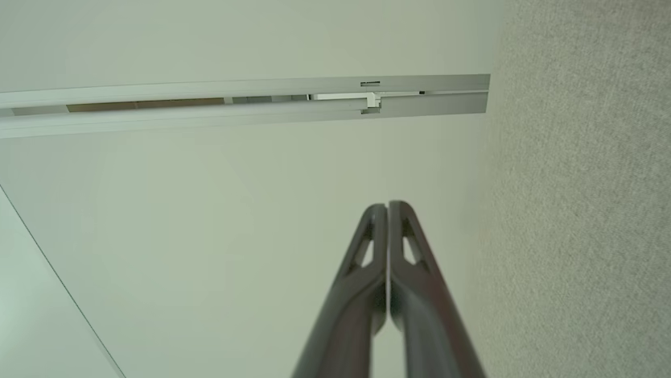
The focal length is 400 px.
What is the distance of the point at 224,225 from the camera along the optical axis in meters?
0.902

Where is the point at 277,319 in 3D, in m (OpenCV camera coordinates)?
(-0.151, 0.350, 1.086)

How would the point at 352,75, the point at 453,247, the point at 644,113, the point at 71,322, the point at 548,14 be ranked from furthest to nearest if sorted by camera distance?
1. the point at 71,322
2. the point at 453,247
3. the point at 352,75
4. the point at 548,14
5. the point at 644,113

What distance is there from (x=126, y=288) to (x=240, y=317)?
0.935 feet

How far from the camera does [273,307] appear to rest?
1.059m

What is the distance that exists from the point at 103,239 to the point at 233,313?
1.171 ft

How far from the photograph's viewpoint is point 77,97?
28.99 inches

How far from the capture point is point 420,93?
0.728 metres

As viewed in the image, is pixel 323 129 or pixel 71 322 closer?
pixel 323 129

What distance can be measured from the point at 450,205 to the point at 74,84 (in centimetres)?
76.7

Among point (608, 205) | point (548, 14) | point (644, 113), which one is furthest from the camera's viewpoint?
point (548, 14)

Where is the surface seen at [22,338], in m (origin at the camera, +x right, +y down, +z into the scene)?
(-0.853, 0.409, 1.146)

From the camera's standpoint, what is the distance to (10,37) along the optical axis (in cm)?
70.6

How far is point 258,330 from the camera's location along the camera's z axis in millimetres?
1114

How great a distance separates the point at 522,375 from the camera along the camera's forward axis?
1.043ft

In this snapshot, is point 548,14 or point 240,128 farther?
point 240,128

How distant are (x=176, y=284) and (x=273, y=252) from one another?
0.860 ft

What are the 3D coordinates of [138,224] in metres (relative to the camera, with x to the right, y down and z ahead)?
(-0.422, 0.077, 0.902)

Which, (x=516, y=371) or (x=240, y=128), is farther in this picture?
(x=240, y=128)

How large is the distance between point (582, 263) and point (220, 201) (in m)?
0.751

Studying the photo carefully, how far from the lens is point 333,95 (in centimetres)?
73.9

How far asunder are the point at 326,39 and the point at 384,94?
143 millimetres

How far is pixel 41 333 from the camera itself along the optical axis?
1.129 m
